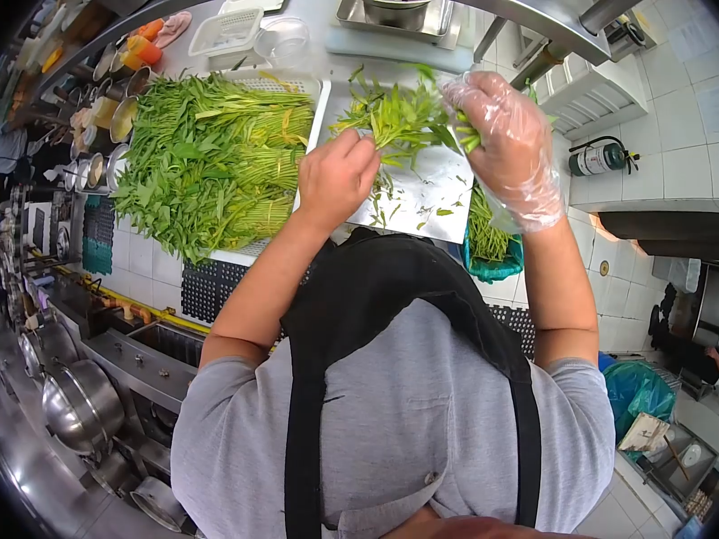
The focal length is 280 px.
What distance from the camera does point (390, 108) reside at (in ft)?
1.142

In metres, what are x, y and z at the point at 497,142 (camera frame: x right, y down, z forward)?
(0.114, -0.106, 0.192)

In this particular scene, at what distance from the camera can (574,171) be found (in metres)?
1.213

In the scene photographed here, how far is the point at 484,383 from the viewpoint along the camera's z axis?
21.8cm

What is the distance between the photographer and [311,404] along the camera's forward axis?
201 millimetres

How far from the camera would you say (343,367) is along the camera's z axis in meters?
0.234

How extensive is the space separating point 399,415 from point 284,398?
0.096 metres

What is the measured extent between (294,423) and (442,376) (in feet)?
0.428

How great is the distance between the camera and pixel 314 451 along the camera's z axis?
0.168 m

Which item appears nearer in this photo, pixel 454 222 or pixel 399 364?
pixel 399 364

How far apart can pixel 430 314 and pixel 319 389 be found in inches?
5.59

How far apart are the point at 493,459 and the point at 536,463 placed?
44mm

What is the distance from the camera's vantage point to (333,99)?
599 mm

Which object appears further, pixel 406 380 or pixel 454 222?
pixel 454 222

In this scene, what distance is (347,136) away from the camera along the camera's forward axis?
30.9cm

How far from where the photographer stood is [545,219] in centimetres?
23.3

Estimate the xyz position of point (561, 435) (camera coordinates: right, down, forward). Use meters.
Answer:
(0.177, 0.150, 0.163)

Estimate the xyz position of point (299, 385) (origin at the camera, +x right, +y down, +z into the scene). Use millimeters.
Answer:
(-51, 98, 215)

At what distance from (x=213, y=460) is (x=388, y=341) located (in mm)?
193

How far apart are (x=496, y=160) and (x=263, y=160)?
48.4 centimetres
